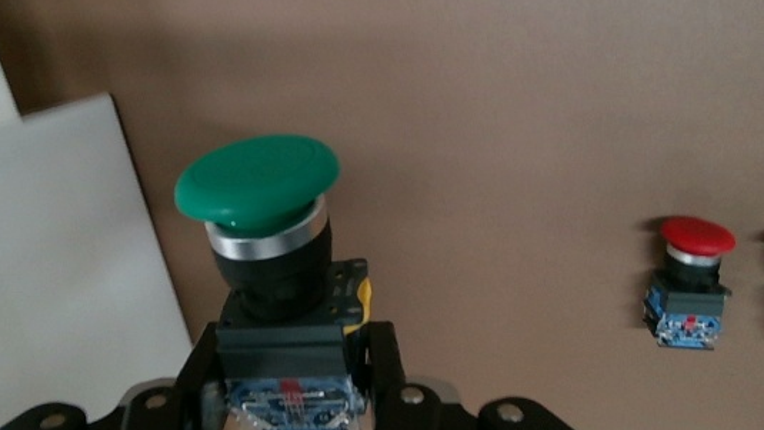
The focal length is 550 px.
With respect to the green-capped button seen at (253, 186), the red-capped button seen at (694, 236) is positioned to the right in the frame.
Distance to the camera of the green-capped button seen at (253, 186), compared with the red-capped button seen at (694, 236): closer.
